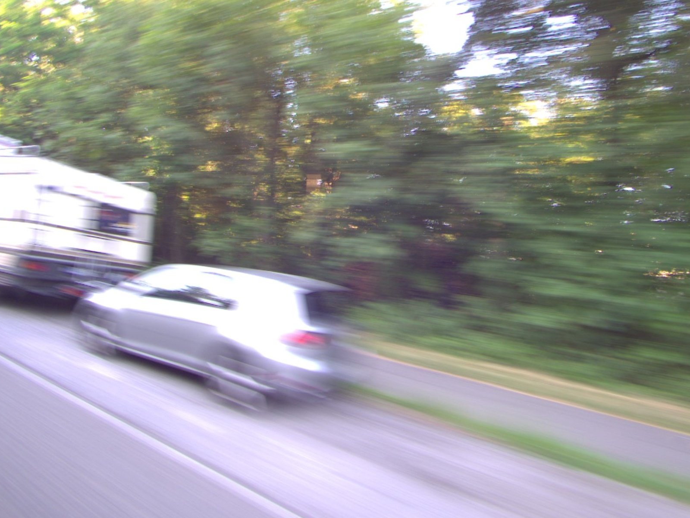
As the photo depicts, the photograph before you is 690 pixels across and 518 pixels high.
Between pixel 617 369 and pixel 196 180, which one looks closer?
pixel 617 369

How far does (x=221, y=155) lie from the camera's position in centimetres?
1343

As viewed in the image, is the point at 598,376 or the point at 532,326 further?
the point at 532,326

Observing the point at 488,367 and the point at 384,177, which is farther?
the point at 384,177

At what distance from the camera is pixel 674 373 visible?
742 cm

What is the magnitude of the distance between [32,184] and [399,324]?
7514mm

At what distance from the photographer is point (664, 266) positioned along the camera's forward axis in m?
6.78

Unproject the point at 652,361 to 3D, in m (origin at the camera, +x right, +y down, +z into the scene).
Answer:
(5.19, 1.66, 6.99)

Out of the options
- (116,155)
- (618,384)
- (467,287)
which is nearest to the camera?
(618,384)

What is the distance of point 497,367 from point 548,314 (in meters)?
1.52

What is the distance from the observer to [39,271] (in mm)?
7610

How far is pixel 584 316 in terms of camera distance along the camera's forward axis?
25.0 ft

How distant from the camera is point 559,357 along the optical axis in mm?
8681

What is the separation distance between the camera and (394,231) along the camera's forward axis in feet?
35.2

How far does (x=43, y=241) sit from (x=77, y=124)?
419 inches

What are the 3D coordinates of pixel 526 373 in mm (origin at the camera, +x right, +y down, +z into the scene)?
(3306, 2001, 7583)

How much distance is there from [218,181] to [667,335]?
11.3 m

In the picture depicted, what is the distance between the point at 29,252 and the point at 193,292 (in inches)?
164

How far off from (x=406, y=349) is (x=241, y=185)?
6994 millimetres

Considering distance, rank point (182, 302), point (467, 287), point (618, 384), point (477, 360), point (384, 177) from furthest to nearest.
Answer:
point (467, 287) > point (384, 177) > point (477, 360) > point (618, 384) > point (182, 302)

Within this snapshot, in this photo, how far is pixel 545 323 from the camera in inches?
290

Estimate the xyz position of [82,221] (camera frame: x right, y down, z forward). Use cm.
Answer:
(-494, -67, 818)

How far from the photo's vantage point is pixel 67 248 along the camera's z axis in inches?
314
